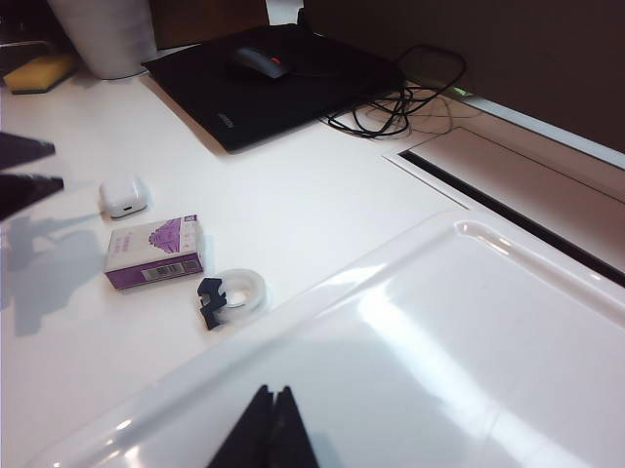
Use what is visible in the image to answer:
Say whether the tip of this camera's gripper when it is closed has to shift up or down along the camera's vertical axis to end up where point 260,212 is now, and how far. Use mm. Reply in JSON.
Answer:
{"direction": "up", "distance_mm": 57}

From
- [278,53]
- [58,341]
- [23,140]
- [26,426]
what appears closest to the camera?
[26,426]

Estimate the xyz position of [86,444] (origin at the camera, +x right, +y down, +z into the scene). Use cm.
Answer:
(-14.2, 13.0, 27.3)

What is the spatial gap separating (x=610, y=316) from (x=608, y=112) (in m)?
0.195

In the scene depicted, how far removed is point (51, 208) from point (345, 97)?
364 millimetres

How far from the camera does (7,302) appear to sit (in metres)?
0.378

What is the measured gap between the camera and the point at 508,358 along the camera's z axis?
282 mm

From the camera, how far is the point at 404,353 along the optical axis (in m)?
0.294

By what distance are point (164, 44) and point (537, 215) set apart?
2.540ft

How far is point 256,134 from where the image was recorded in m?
0.528

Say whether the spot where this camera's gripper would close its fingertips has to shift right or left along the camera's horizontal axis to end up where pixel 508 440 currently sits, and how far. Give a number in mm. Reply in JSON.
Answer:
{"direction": "right", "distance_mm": 113}

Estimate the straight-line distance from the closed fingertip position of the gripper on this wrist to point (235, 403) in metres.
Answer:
0.204

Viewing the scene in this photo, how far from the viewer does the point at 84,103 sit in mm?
705

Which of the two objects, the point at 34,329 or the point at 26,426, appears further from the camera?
the point at 34,329

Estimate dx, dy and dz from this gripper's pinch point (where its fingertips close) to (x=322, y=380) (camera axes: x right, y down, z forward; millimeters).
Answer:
(12, 58, 191)

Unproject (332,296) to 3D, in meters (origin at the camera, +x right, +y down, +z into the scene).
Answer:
(0.011, 0.049, 0.339)

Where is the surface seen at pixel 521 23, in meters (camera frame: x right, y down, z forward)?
(0.192, -0.197, 0.420)

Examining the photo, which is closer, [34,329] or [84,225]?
[34,329]

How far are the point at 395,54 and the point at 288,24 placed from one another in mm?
296

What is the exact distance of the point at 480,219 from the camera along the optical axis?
382 mm

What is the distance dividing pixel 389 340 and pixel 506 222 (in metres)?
0.156

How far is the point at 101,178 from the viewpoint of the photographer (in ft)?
1.702

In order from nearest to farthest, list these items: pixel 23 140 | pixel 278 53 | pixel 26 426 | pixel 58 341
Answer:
pixel 26 426 < pixel 58 341 < pixel 23 140 < pixel 278 53

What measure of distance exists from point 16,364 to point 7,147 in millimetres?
190

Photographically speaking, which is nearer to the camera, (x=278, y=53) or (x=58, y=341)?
(x=58, y=341)

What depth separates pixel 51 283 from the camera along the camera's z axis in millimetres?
390

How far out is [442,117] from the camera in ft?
1.742
